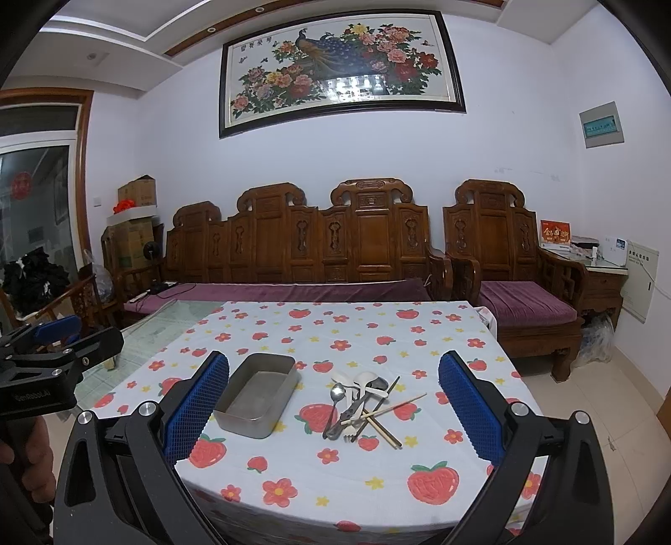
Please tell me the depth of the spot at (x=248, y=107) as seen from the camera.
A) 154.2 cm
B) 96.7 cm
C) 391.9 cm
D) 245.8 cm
A) 154.2 cm
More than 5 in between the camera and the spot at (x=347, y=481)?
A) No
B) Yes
B) Yes
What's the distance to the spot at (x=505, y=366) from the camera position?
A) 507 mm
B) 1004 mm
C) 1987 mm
A) 507 mm
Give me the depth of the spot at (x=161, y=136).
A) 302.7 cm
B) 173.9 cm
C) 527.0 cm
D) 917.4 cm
B) 173.9 cm
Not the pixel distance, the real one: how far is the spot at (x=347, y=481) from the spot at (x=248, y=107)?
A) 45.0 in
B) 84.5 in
B) 84.5 in
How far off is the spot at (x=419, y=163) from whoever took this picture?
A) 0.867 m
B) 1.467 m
B) 1.467 m
